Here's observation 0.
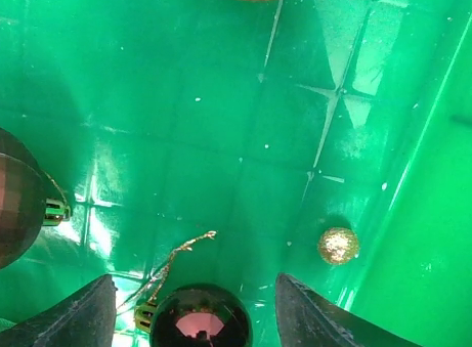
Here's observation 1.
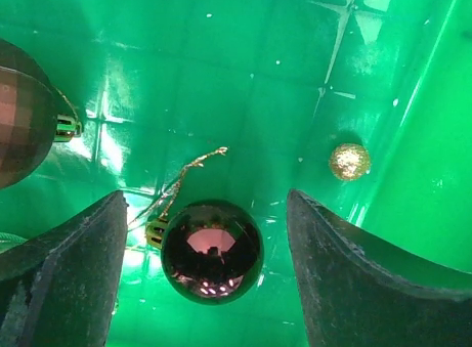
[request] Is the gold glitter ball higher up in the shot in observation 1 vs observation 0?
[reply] yes
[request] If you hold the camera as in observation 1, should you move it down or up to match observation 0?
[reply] up
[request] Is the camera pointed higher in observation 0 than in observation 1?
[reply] yes
